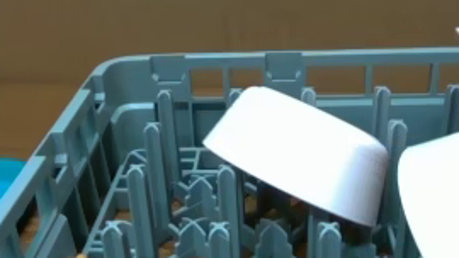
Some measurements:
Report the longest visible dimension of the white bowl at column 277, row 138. 0.099 m
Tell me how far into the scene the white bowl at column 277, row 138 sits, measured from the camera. 0.309 m
